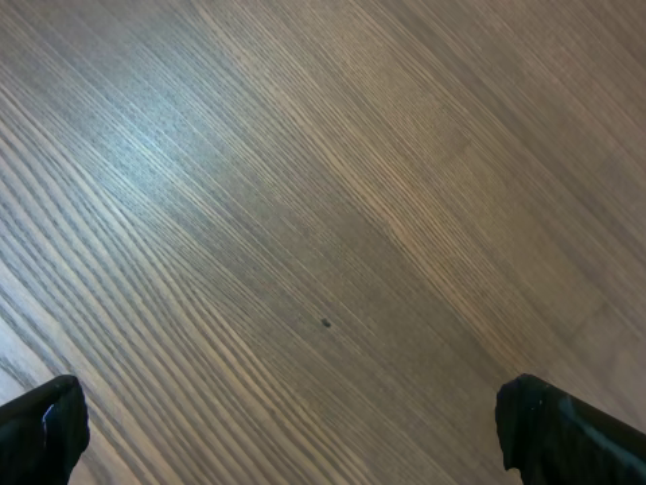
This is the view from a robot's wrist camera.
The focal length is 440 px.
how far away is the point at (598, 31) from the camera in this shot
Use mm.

382 mm

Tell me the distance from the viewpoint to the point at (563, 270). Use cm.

34.5 cm

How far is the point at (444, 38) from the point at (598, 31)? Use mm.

148 mm

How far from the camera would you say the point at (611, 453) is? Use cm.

6.7 cm

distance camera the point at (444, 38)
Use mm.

342 mm

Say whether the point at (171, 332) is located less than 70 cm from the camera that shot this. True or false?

True

